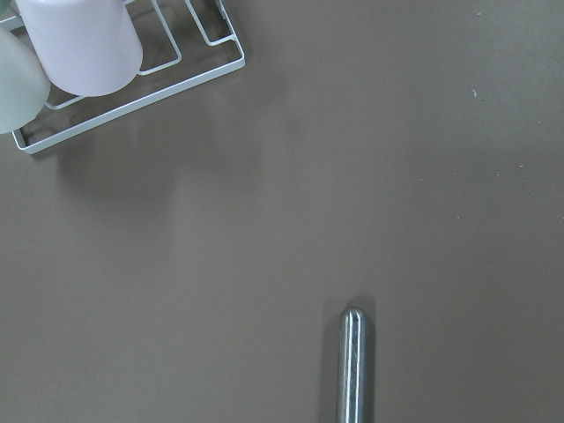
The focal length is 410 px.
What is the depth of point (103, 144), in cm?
38.7
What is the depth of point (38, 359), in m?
0.359
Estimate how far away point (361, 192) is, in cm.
38.6
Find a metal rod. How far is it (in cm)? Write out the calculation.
Position in the image: (353, 319)
Edge pixels: (339, 365), (364, 365)
Apparent span = 364 − 339 = 25 px
Actual span ≈ 2.2 cm
Distance from the camera = focal length × actual span ÷ apparent span = 410 × 2.2 ÷ 25 = 36.1 cm
